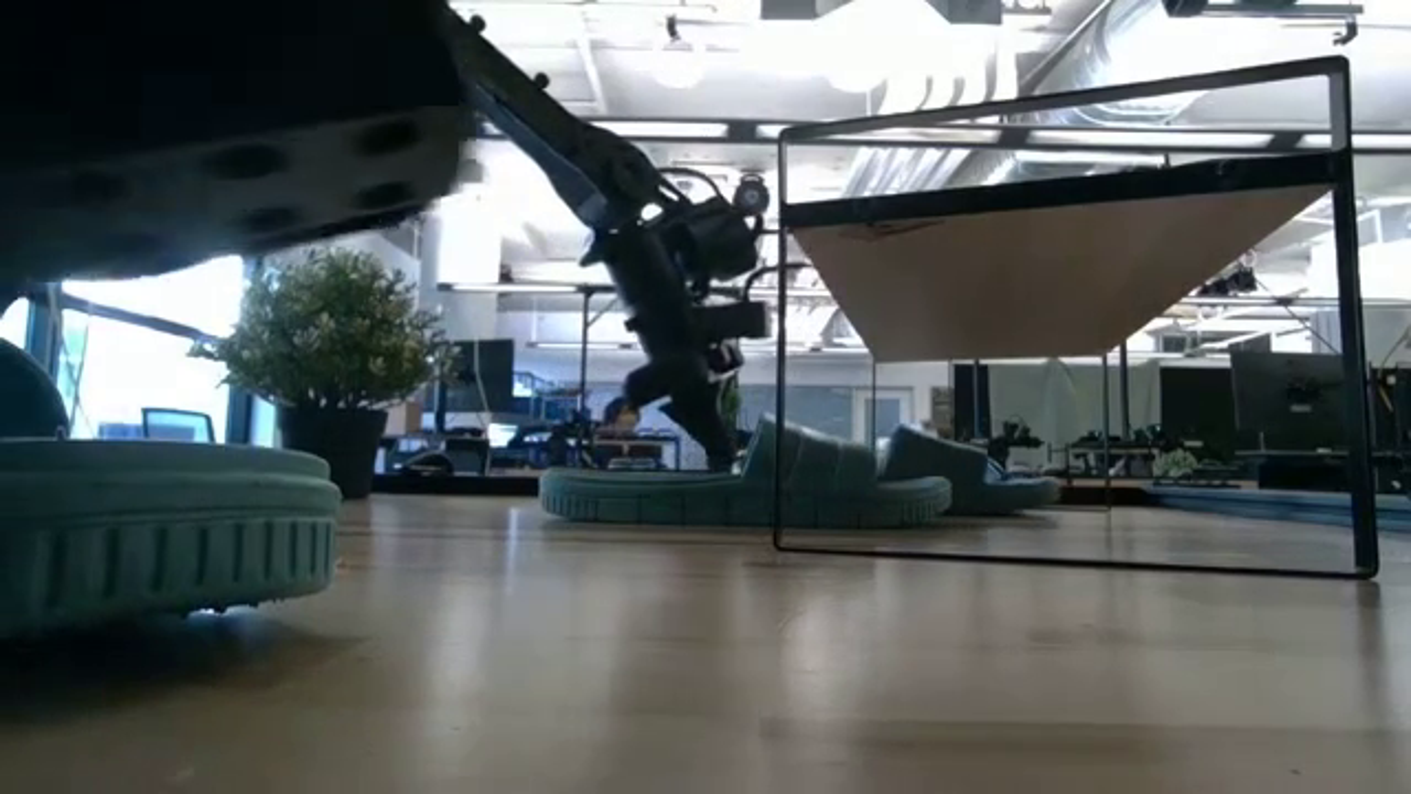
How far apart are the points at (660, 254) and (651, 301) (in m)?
0.041
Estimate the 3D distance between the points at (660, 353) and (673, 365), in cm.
7.3
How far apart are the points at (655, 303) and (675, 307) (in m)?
0.017
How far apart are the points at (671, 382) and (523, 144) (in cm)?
23.3
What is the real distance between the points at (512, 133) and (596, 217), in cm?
9.1
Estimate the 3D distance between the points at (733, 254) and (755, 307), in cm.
8.6
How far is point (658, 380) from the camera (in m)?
0.538
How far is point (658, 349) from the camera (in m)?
0.605
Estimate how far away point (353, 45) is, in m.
0.542
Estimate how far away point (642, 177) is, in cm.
58.9
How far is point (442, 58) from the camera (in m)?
0.531
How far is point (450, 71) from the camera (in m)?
0.541
